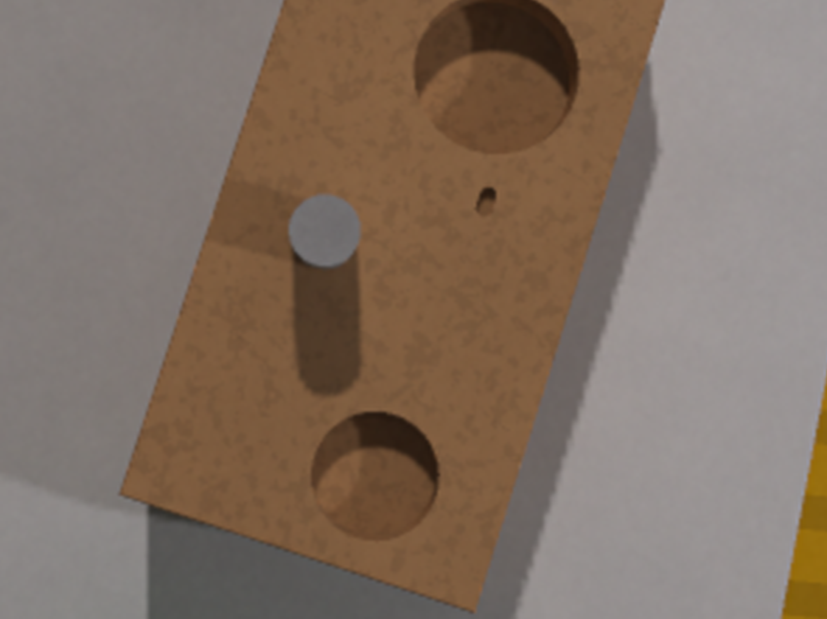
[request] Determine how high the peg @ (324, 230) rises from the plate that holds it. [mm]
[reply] 35
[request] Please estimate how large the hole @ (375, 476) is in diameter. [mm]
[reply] 31
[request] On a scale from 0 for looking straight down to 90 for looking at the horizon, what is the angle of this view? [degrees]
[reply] 4
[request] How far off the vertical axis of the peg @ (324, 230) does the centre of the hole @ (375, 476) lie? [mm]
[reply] 59
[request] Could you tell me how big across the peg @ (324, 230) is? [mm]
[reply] 16
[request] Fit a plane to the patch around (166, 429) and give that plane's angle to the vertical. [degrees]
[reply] 90
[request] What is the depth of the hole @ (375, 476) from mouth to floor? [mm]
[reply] 11
